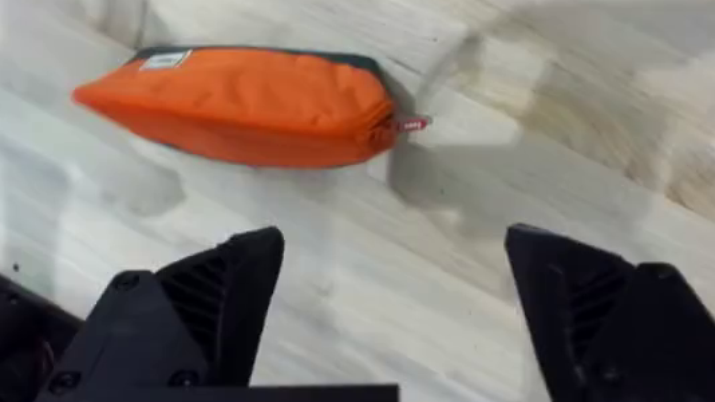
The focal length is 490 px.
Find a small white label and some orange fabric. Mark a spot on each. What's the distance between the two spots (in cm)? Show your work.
Small white label: pixel (161, 60), depth ~ 36.2 cm
Orange fabric: pixel (253, 106), depth ~ 31.0 cm
Gap across the image ~ 9.4 cm
Depth gap = 36.2 - 31.0 = 5.2 cm
Straight-line distance = sqrt(gap across the image**2 + depth gap**2) = sqrt(9.4**2 + 5.2**2) = 10.7 cm
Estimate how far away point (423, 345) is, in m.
0.44
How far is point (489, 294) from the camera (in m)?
0.41
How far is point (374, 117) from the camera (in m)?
0.32
